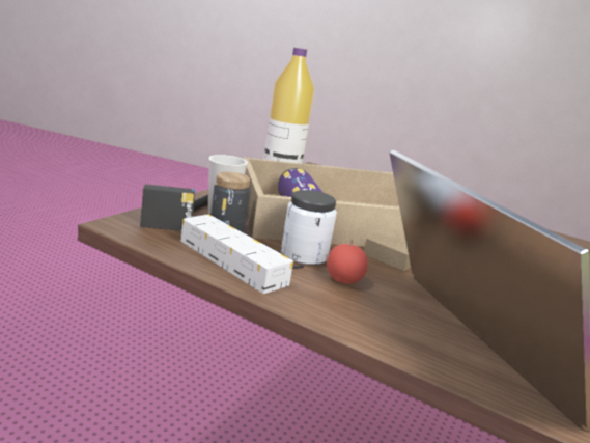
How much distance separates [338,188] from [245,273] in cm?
48.1

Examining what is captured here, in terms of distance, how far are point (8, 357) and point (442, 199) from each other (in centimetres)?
130.7

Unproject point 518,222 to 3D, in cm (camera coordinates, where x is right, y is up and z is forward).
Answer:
(22.0, -0.1, 52.6)

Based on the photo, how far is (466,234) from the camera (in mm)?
637

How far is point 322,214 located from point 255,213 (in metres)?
0.137

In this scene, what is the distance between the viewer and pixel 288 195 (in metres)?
0.985

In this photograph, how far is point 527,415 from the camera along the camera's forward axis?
570 millimetres

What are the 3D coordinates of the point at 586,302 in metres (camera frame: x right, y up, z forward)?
(0.260, -0.072, 0.484)

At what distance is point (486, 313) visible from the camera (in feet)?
2.178

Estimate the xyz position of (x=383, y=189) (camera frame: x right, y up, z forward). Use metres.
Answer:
(0.198, 0.072, 1.192)

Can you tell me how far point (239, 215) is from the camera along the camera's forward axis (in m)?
0.878

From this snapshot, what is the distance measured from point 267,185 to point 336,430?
68.9 cm

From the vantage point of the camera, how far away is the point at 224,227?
82.1 cm

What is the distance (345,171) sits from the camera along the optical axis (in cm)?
116.0

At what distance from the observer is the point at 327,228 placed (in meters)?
0.817

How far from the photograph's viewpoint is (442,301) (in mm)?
779

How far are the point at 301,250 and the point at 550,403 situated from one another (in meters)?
0.381
